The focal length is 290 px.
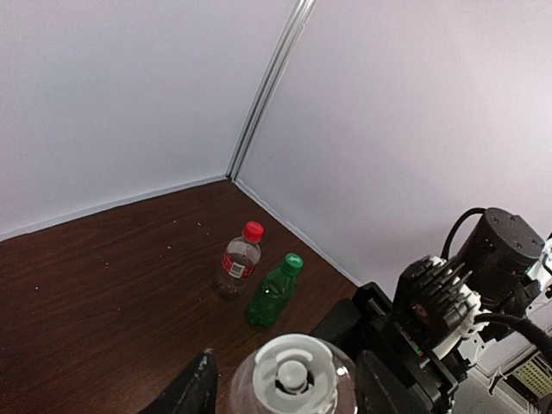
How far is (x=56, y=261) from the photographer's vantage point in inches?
16.06

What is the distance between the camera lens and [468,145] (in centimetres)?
53.3

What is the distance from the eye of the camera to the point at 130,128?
0.527 metres

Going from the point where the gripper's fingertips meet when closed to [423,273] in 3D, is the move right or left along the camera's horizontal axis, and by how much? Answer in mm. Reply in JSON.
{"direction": "right", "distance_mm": 62}

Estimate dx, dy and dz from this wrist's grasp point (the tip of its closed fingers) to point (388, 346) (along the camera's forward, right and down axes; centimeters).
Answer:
(6.2, 6.2, 2.5)

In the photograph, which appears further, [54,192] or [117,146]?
[117,146]

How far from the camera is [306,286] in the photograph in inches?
25.21

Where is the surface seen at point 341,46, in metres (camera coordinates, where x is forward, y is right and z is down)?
(0.635, 0.147, -0.427)

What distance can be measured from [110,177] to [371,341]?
0.606m

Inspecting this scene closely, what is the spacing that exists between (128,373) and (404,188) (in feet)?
2.178

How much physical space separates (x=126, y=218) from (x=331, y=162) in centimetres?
51.6

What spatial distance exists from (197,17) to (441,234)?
0.717 metres

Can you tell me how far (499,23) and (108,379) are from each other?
970mm

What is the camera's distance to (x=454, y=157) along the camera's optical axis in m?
0.559

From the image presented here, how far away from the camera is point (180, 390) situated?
0.066 metres

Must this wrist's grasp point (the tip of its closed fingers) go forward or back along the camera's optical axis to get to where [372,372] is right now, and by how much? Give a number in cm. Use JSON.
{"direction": "back", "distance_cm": 1.7}

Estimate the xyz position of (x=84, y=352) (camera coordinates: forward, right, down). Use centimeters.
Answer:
(32.4, -29.1, 20.0)

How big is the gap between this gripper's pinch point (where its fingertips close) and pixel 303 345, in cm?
1.0

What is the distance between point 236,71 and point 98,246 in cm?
51.8

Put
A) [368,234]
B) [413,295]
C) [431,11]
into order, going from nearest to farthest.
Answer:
[413,295], [431,11], [368,234]

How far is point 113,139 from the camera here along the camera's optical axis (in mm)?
507

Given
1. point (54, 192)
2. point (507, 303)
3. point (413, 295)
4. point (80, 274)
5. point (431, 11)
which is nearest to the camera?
point (413, 295)

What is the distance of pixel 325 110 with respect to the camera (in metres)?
0.708

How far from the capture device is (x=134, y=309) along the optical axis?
1.385ft

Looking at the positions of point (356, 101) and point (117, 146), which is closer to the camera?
point (117, 146)

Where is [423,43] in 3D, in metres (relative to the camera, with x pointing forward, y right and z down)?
(0.526, 0.316, -0.390)
